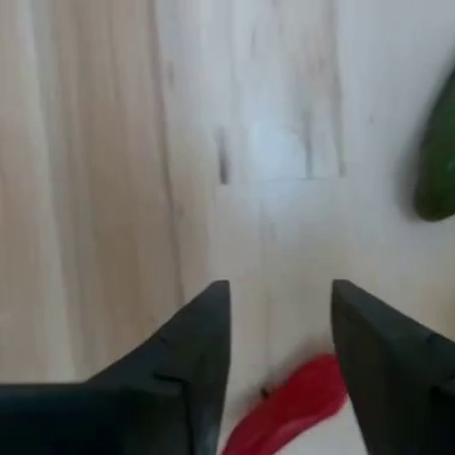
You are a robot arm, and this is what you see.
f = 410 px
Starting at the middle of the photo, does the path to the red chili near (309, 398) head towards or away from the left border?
away from
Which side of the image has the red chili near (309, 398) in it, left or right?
right
